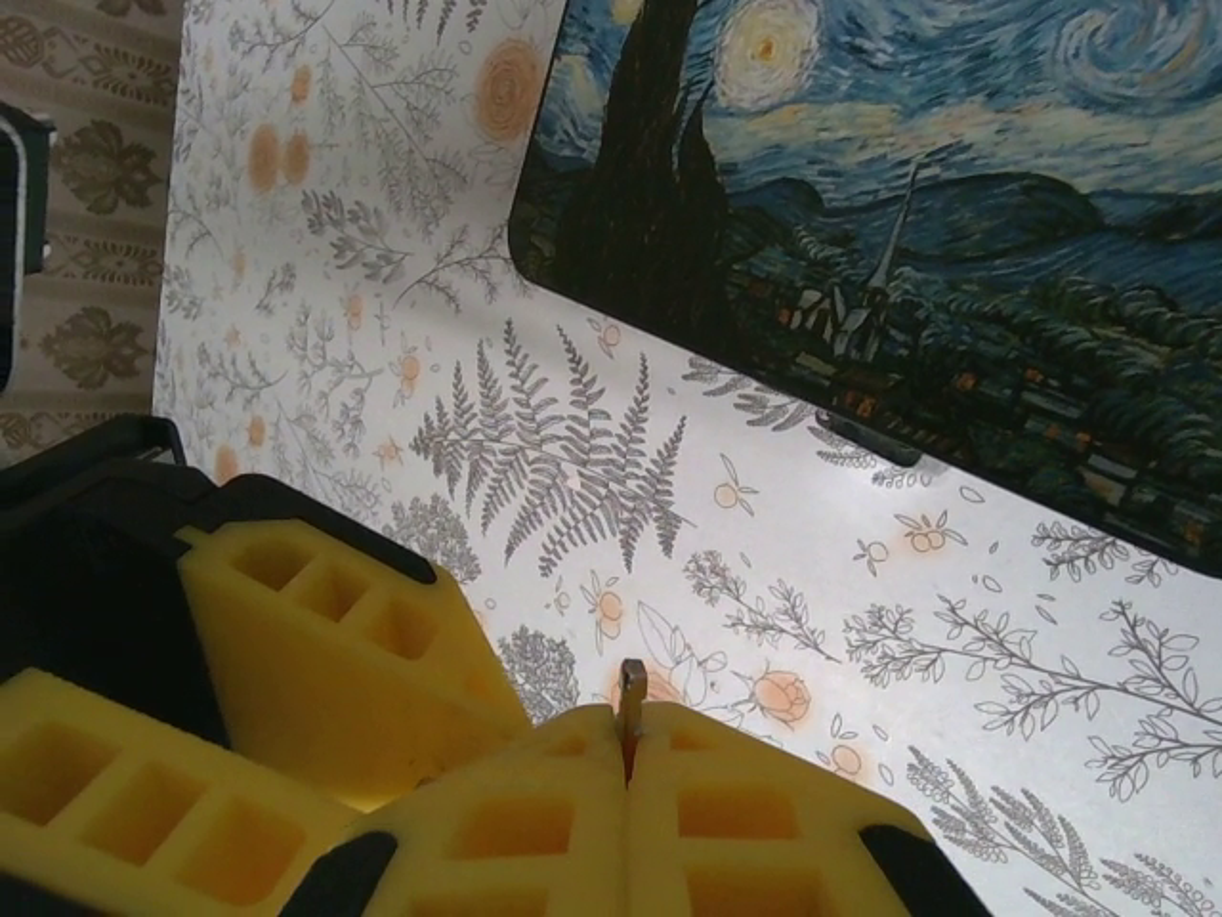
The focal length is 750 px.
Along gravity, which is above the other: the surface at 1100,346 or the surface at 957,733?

It's the surface at 1100,346.

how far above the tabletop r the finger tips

The tips are 5.5 inches up.

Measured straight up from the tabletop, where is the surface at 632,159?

It's 3.1 inches up.

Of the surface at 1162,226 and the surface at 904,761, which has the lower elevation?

The surface at 904,761 is lower.

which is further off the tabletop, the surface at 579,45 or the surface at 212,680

It's the surface at 212,680.

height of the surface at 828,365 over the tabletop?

It's 3.1 inches up.

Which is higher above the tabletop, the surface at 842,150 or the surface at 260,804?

It's the surface at 260,804.

